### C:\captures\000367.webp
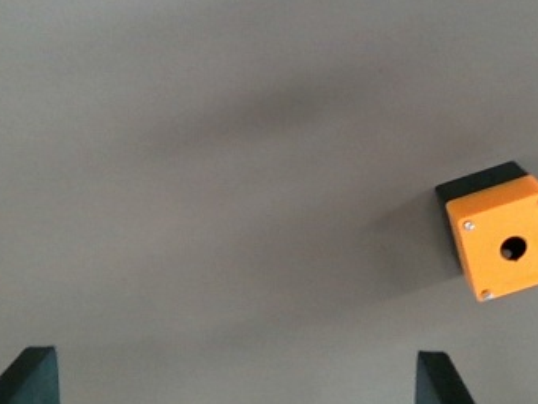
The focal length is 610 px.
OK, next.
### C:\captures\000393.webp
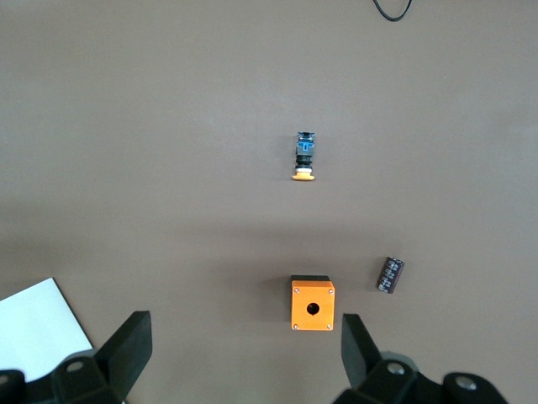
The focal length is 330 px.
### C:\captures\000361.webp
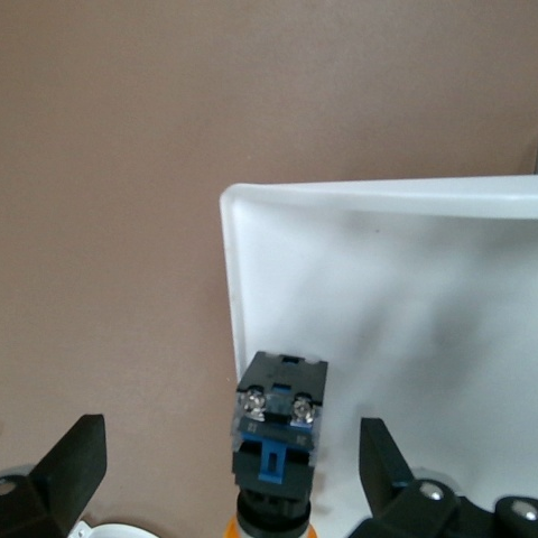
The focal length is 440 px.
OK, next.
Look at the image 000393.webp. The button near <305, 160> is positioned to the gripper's right.
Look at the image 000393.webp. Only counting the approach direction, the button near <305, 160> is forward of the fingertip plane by 40.7 centimeters.
